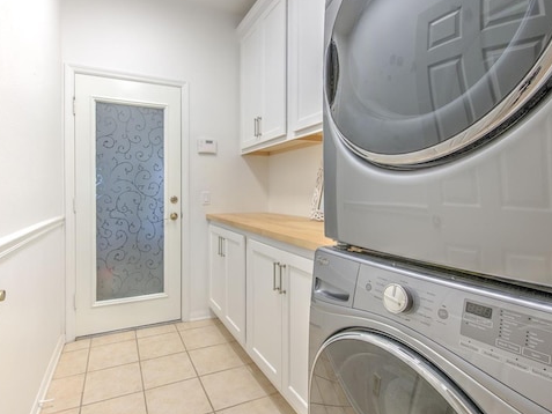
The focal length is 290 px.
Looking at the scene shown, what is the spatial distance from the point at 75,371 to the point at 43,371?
268 millimetres

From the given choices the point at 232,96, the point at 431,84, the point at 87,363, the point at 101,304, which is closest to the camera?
the point at 431,84

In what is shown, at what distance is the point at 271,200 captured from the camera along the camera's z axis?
8.74ft

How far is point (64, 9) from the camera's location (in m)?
1.90

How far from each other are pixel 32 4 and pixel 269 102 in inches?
54.6

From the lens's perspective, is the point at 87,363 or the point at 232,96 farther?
the point at 232,96

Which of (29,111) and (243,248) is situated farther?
(243,248)

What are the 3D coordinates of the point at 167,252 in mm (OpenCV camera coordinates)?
(-917, 379, 2298)

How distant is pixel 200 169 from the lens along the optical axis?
7.87 feet

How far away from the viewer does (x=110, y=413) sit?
4.47 ft

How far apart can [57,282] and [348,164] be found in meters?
2.01

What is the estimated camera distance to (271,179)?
8.77 feet

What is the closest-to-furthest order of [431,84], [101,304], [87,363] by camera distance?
[431,84] < [87,363] < [101,304]

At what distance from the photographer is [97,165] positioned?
2.03 metres

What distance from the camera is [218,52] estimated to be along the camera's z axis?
2450mm

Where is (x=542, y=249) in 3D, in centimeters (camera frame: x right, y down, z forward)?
(36, 6, 44)

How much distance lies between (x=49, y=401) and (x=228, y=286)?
1.15 meters

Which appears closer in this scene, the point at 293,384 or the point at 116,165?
the point at 293,384

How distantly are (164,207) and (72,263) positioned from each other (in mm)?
781

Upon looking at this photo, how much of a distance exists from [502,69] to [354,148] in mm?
290

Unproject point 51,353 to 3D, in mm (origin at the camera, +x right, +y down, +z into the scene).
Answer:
(-1348, 876, 1581)

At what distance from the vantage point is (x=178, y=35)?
229 cm

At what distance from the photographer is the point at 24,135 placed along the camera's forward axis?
1114 millimetres
